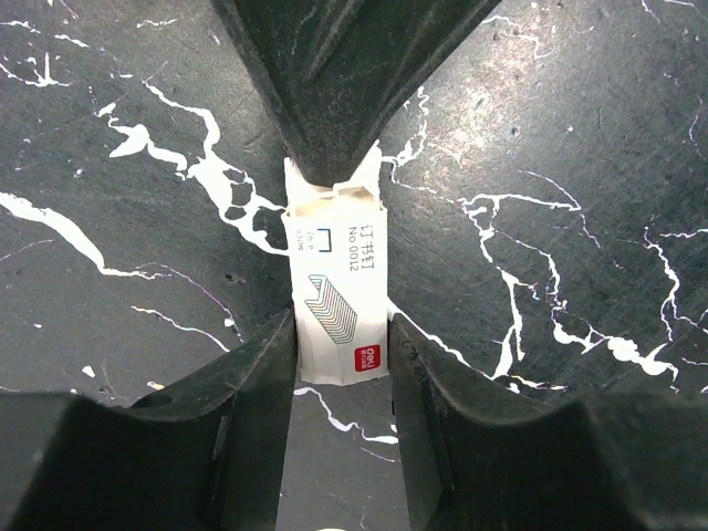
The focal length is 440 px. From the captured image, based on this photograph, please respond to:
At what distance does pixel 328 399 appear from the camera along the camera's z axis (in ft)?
0.53

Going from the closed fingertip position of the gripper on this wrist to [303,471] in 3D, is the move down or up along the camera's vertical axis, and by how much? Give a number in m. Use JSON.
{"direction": "down", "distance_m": 0.062}

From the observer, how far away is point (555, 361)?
16.3 cm

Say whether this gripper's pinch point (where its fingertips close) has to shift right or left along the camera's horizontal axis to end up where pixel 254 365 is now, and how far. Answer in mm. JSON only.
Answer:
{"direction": "left", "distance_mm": 18}

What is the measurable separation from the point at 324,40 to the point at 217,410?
0.229ft

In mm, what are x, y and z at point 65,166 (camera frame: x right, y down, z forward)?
(-84, -31, 130)

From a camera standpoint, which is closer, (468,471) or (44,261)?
(468,471)

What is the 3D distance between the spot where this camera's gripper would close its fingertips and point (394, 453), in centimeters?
6.2

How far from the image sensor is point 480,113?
13.3cm

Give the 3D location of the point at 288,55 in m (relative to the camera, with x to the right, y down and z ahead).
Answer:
(-0.011, -0.042, 0.085)

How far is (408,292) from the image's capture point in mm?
150

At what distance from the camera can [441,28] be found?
3.34 inches

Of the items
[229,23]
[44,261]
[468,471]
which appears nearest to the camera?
[468,471]

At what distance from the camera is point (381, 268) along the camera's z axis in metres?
0.12

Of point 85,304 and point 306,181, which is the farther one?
point 85,304

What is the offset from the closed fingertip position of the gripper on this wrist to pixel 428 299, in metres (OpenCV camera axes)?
(0.031, -0.008, 0.002)

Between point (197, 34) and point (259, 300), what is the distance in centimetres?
8.2

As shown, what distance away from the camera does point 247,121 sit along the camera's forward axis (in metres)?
0.13

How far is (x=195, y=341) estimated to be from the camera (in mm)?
150

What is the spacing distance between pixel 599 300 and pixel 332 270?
0.334 ft

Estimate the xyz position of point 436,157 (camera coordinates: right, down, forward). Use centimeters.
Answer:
(2.8, -3.5, 13.6)

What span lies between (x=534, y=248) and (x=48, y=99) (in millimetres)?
158

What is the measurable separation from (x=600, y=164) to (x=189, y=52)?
5.16 inches

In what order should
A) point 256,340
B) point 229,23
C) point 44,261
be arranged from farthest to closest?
point 44,261, point 256,340, point 229,23

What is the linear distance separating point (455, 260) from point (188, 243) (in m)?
0.09

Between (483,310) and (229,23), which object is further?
(483,310)

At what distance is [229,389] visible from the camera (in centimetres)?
8.1
